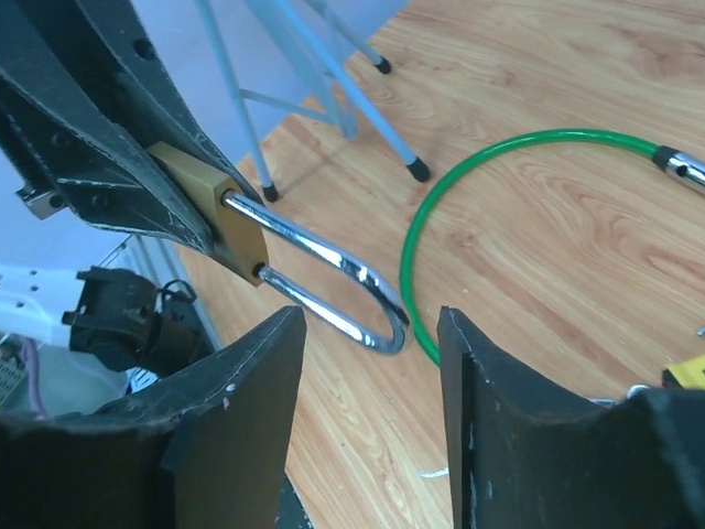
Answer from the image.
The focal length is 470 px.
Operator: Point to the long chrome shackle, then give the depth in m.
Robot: 333,289, 0.520 meters
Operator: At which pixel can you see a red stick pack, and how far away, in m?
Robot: I can't spot any red stick pack.
